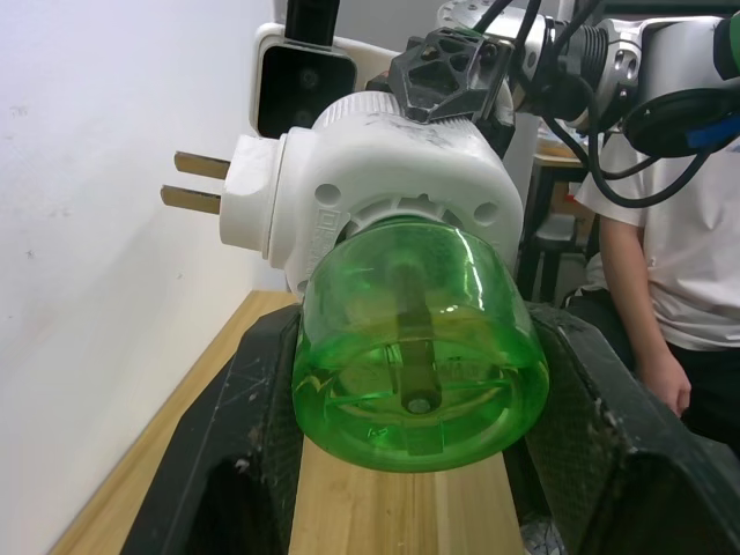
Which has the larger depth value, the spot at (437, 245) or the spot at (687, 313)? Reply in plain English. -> Depth comparison of the spot at (437, 245) and the spot at (687, 313): the farther is the spot at (687, 313).
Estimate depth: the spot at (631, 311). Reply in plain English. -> Measured from the camera, the spot at (631, 311) is 86.3 centimetres away.
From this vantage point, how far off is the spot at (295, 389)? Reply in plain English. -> The distance between the lens and the spot at (295, 389) is 7.1 centimetres.
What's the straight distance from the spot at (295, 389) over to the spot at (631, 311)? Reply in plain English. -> Between the spot at (295, 389) and the spot at (631, 311), the distance is 94.7 centimetres.
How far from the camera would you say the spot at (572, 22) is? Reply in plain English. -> The z-distance from the camera to the spot at (572, 22) is 26.0 centimetres.
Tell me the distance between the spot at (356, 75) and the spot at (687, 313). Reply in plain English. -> The segment joining the spot at (356, 75) and the spot at (687, 313) has a length of 92.6 centimetres.
